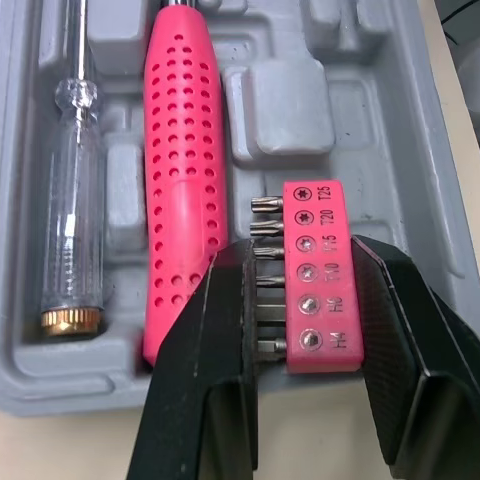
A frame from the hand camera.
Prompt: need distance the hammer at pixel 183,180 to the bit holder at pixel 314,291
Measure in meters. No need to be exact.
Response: 0.04

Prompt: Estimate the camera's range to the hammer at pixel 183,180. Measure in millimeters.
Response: 99

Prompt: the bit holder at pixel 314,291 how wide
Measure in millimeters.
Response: 16

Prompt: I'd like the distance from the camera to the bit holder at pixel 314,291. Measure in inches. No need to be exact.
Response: 4

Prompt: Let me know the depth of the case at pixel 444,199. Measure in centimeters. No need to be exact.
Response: 10

